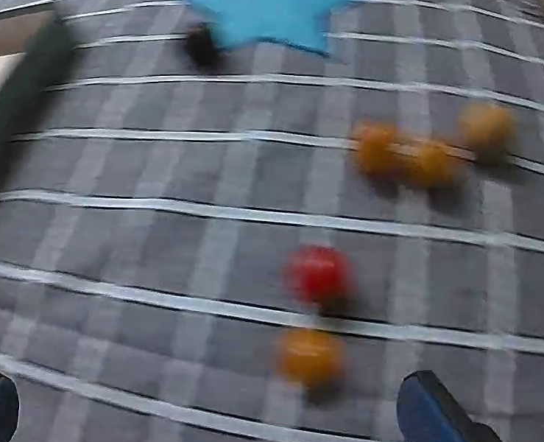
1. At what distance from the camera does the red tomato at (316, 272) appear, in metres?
I'd say 0.156 metres.
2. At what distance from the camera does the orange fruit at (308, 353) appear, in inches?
Roughly 5.6 inches from the viewpoint.
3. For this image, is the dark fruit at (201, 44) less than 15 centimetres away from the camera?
No.
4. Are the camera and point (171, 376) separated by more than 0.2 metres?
No.
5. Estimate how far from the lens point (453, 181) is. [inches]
Somewhere near 7.4 inches.
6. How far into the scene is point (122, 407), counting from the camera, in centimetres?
It's roughly 15.2 centimetres from the lens.
